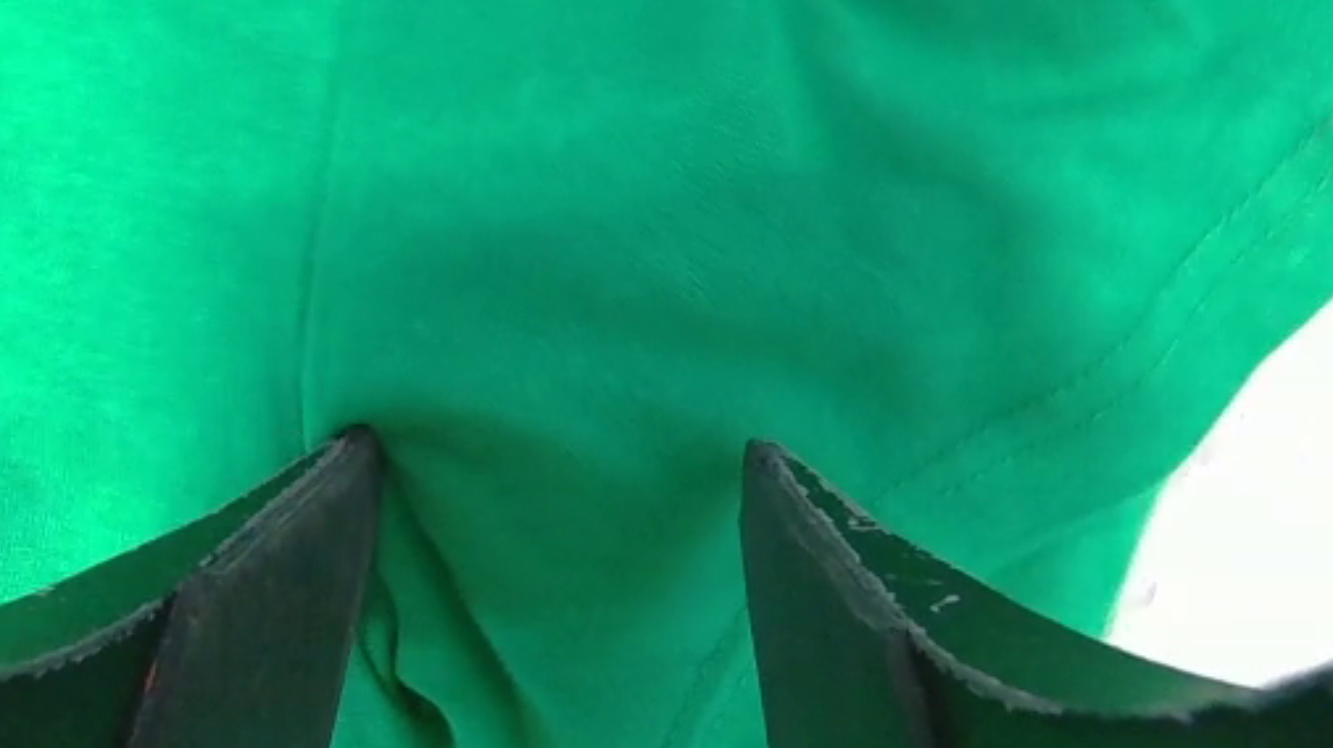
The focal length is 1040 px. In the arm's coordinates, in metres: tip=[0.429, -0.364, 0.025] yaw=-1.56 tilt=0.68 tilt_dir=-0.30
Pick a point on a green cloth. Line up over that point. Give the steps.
Green cloth: at (578, 93)
Going straight down, the gripper lands at: (550, 454)
Offset right in the picture: about 0.004 m
Offset up in the picture: about 0.051 m
Picture right, in the arm's axes = (cos(yaw), sin(yaw)) = (cos(-1.56), sin(-1.56)) = (0.011, -1.000)
Picture up, in the arm's axes = (-sin(yaw), cos(yaw)) = (1.000, 0.011)
Move = offset right * picture right + offset up * picture up = 0.004 * (0.011, -1.000) + 0.051 * (1.000, 0.011) = (0.051, -0.003) m
Goal = tip + move = (0.429, -0.364) + (0.051, -0.003) = (0.480, -0.367) m
Length of the move = sqrt(0.051^2 + (-0.003)^2) = 0.051 m
Lined up before moving (within 0.02 m)? 0.051 >= 0.02, so no
